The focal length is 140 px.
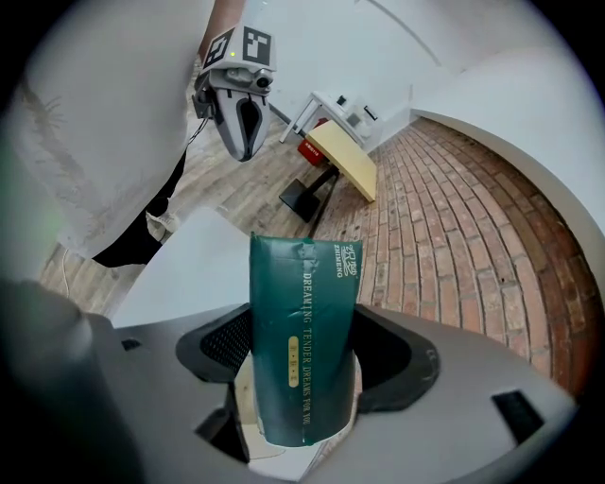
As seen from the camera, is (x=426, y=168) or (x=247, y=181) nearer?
(x=426, y=168)

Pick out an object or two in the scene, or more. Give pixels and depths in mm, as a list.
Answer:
- dark green packet [302,340]: 72 mm

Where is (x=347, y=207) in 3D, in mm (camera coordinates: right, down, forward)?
(373, -268, 1165)

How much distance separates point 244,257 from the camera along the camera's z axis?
0.974 feet

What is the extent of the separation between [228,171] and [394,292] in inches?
56.52

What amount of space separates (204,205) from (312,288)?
117.1cm

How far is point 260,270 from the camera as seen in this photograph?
78mm

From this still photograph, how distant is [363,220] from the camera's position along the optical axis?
2.827ft

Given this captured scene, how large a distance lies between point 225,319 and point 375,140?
7.517 ft

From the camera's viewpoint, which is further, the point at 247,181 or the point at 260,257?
the point at 247,181

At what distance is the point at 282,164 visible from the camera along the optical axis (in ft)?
5.07

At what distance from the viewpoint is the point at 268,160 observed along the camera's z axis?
4.757 ft

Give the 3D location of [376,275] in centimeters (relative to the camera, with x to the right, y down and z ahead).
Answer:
(30.1, 14.8, 54.2)

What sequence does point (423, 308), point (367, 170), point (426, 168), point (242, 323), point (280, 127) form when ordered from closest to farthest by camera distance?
point (242, 323) < point (423, 308) < point (426, 168) < point (367, 170) < point (280, 127)

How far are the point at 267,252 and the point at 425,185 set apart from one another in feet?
2.90

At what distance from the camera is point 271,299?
0.07 meters

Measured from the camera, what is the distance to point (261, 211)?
1216 millimetres

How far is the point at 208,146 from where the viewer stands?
1.06 meters
